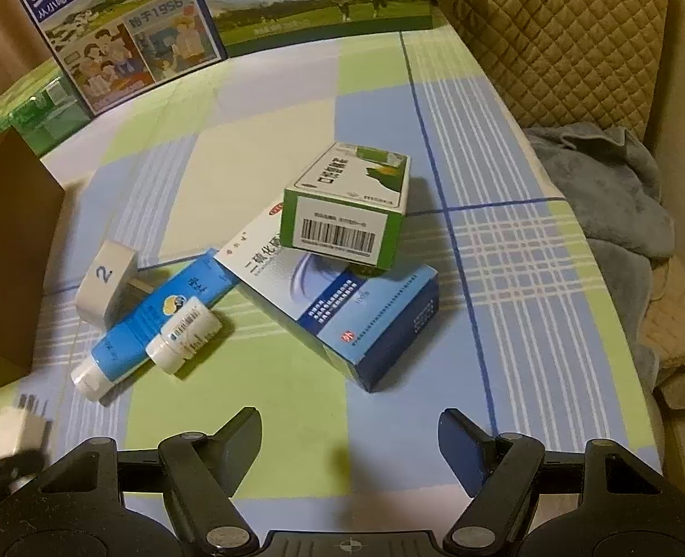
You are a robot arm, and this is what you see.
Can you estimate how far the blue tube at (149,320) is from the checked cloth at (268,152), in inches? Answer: 7.1 in
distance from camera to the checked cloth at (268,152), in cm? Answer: 35.9 cm
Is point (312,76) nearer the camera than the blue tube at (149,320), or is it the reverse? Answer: The blue tube at (149,320)
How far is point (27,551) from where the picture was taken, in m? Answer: 0.039 m
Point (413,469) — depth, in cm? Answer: 19.2 cm
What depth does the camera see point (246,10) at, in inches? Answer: 17.4 in
